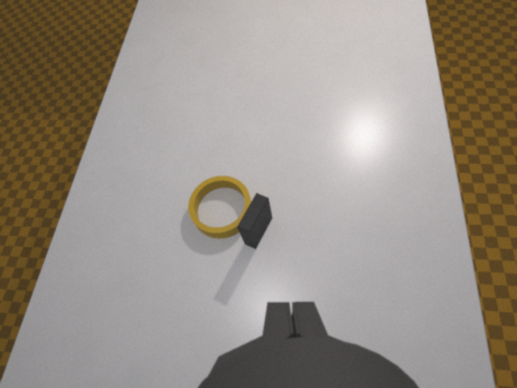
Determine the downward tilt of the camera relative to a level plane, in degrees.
62
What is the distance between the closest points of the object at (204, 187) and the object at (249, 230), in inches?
0.4
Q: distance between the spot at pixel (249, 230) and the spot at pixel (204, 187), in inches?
5.1
